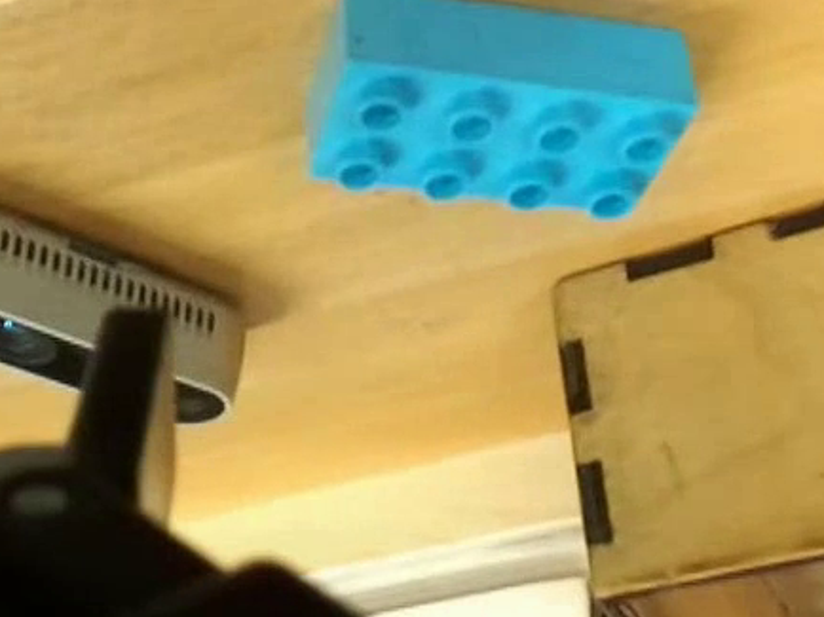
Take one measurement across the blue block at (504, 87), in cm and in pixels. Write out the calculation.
Physical size ≈ 3.6 cm
Endpoints: (488, 201), (517, 6)
Size in the image = √((517 − 488)² + (201 − 6)²) = 197 px
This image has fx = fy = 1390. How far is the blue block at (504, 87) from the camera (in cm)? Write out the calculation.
Depth = focal length × physical size / size in the image = 1390 × 3.6 / 197 = 25.4 cm
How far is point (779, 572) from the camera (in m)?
0.26
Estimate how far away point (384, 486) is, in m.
0.41
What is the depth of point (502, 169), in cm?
25.6
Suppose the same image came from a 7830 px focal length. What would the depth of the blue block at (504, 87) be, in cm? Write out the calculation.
Depth = focal length × physical size / size in the image = 7830 × 3.6 / 197 = 143.1 cm
